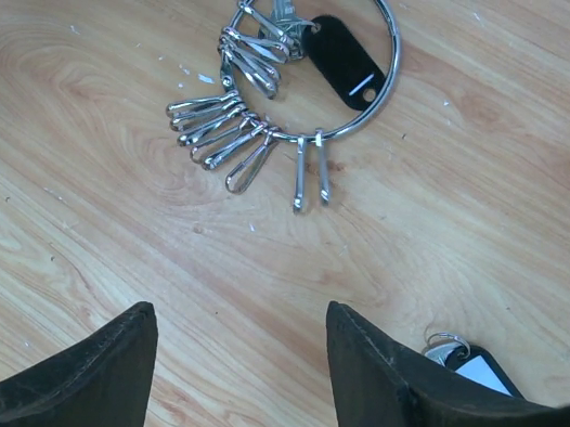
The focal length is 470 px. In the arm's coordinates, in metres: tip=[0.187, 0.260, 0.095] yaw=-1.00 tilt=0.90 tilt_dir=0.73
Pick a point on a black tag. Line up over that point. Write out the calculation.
Black tag: pixel (336, 53)
Where the gripper would land: (262, 294)
Error right in the image ≈ 0.037 m
Error up in the image ≈ 0.113 m
Image right, in the arm's axes = (cos(yaw), sin(yaw)) = (cos(-1.00), sin(-1.00)) = (0.540, -0.841)
Image up, in the arm's axes = (-sin(yaw), cos(yaw)) = (0.841, 0.540)
Move = error right * image right + error up * image up = 0.037 * (0.540, -0.841) + 0.113 * (0.841, 0.540) = (0.115, 0.030) m
Goal = tip + move = (0.187, 0.260) + (0.115, 0.030) = (0.302, 0.290) m
Length of the move = sqrt(0.115^2 + 0.030^2) = 0.119 m
Lined up before the move (within 0.02 m)? 0.119 >= 0.02, so no
